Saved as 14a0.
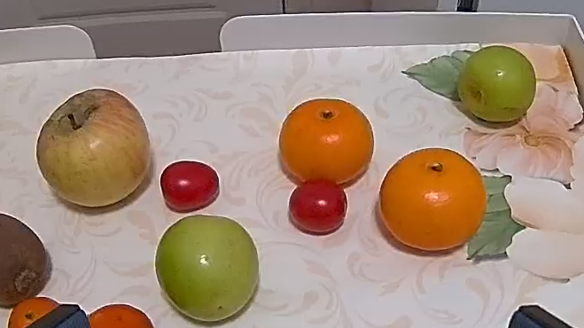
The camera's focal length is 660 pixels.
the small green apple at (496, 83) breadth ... 0.06 metres.
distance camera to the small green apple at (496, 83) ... 0.42 metres.
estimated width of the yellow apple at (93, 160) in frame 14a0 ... 0.07 metres.
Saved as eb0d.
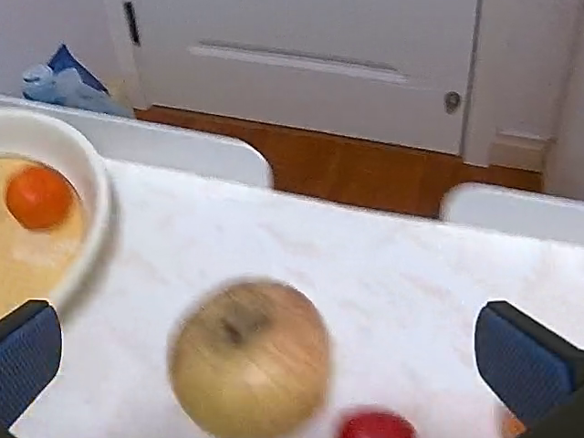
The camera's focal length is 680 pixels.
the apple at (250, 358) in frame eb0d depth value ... 0.27 metres.
